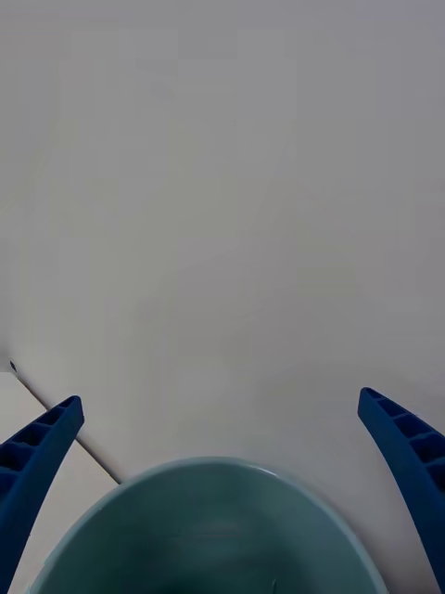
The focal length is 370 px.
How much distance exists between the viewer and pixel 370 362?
0.169 metres

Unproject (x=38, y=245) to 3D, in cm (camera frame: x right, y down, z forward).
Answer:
(-19.9, -6.0, 40.1)

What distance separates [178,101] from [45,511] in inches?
18.37

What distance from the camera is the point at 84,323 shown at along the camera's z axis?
0.380 meters

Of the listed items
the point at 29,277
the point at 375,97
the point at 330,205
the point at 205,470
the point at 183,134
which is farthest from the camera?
the point at 29,277

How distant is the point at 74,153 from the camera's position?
0.287 meters

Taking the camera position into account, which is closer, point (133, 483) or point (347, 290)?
point (347, 290)

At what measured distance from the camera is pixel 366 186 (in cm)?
14.5

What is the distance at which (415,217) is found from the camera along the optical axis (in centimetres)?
13.7

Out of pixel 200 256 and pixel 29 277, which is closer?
pixel 200 256

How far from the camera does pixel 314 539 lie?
0.206m

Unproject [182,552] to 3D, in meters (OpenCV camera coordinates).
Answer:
(-0.025, 0.173, 0.247)

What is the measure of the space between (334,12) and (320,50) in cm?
1.2

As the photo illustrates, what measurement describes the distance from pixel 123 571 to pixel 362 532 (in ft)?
0.485

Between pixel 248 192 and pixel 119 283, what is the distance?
6.27 inches

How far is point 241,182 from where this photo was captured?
186 mm

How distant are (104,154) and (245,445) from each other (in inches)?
9.06

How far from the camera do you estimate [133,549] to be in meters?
0.228

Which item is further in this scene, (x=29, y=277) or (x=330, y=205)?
(x=29, y=277)

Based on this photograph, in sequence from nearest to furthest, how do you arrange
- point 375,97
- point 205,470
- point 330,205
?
point 375,97 → point 330,205 → point 205,470

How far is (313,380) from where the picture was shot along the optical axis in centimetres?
19.6

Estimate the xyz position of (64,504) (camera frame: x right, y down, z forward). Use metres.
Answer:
(-0.187, 0.248, 0.438)

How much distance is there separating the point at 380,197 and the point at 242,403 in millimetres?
157
